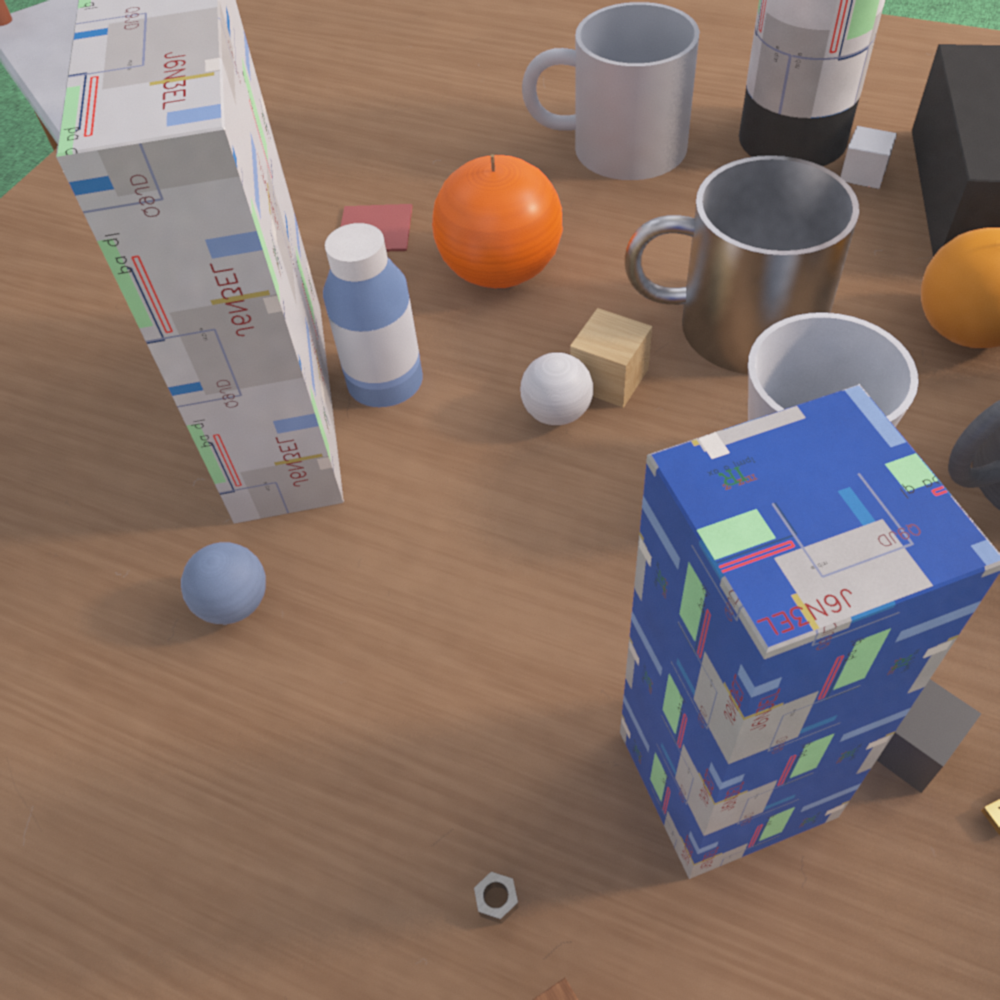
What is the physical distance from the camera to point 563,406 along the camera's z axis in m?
0.522

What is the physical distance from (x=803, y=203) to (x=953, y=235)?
0.346ft

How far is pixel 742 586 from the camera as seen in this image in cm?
25.0

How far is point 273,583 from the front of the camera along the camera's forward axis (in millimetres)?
497

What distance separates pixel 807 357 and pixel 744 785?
0.245 m

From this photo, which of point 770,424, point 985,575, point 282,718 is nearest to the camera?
point 985,575

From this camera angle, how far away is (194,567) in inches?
18.10

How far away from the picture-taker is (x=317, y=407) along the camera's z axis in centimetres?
48.2

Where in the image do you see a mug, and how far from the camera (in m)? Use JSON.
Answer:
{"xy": [626, 98], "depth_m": 0.630}

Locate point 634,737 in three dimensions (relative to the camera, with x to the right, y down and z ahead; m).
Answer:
(0.057, 0.101, 0.412)

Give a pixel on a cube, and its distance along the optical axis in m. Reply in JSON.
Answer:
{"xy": [868, 157], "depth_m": 0.642}

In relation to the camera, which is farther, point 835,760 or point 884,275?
point 884,275

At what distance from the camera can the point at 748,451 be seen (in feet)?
0.907

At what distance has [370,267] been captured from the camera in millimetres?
495

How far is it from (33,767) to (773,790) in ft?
1.073

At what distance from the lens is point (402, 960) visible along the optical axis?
0.387 m

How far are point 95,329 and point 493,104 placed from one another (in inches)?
13.47

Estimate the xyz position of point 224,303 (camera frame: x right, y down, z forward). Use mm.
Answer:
(-115, -82, 405)

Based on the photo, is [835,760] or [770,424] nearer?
[770,424]
